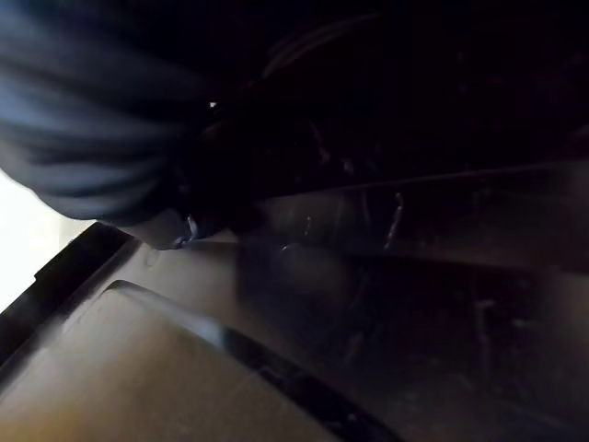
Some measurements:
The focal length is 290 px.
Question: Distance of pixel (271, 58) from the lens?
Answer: ~6.7 centimetres

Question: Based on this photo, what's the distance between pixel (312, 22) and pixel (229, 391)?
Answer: ~8.8 centimetres

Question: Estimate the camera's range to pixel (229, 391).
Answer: ~6.6 centimetres

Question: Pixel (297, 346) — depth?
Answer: ~6.6 centimetres

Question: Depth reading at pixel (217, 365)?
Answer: ~7.2 centimetres

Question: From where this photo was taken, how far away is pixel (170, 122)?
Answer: ~6.3 centimetres

